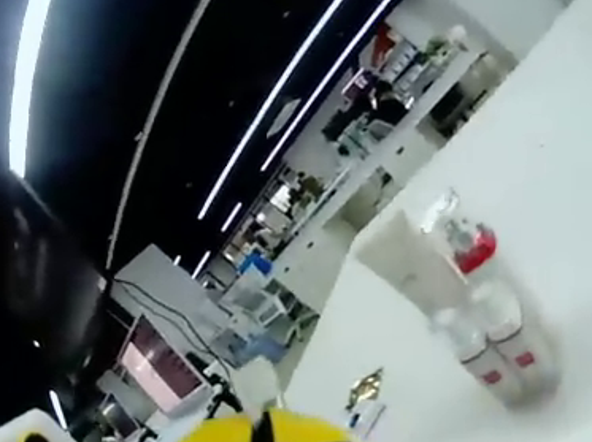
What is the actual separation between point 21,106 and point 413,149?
100.31 inches

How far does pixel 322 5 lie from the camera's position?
154.33 inches

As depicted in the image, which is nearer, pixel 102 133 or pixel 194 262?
pixel 102 133

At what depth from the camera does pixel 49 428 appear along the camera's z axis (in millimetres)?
125

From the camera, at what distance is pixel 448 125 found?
2.766 metres

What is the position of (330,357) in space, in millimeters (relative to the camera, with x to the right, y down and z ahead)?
(76, 277, 639)

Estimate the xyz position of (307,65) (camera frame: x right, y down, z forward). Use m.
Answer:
(0.245, -2.765, 5.450)

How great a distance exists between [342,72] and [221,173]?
275.1 cm

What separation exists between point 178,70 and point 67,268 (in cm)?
297.5

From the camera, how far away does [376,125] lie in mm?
3585

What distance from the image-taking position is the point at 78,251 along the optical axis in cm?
49.9

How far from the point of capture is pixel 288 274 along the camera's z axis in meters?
3.144

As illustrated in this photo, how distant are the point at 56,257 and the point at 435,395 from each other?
693 millimetres

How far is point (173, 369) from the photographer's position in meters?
0.670

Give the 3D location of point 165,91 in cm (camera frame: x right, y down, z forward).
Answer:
(-115.2, -123.2, 273.5)

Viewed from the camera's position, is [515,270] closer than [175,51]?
Yes

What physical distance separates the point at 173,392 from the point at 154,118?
9.439ft

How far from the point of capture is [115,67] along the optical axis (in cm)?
213.0

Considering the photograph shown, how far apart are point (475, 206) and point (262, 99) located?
477.2 centimetres

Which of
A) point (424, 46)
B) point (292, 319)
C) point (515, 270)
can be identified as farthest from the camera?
point (424, 46)

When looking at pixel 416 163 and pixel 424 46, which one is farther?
pixel 424 46

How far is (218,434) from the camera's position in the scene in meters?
0.082

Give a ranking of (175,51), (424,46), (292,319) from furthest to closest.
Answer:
1. (424,46)
2. (292,319)
3. (175,51)
